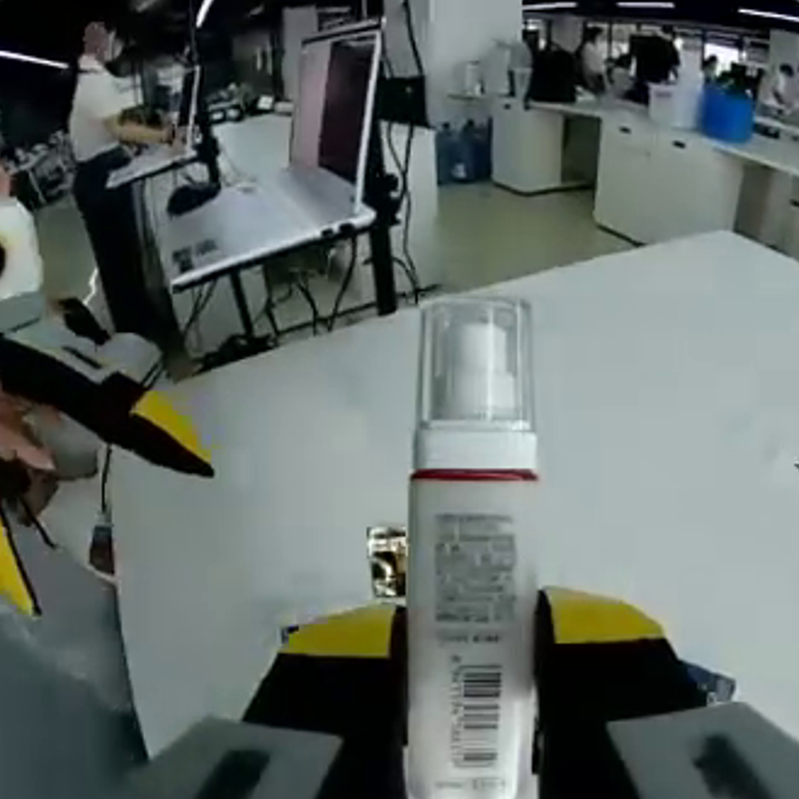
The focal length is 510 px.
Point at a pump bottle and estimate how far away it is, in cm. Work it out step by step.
Position in the image: (474, 567)
Edges: (409, 551), (535, 555)
Size in the image = √((535 − 409)² + (555 − 551)²) = 126 px
True size ≈ 2.6 cm
Depth = focal length × true size ÷ size in the image = 510 × 2.6 ÷ 126 = 10.5 cm
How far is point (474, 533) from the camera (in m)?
0.102
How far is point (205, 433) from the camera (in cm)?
47.0
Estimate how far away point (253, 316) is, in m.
1.800
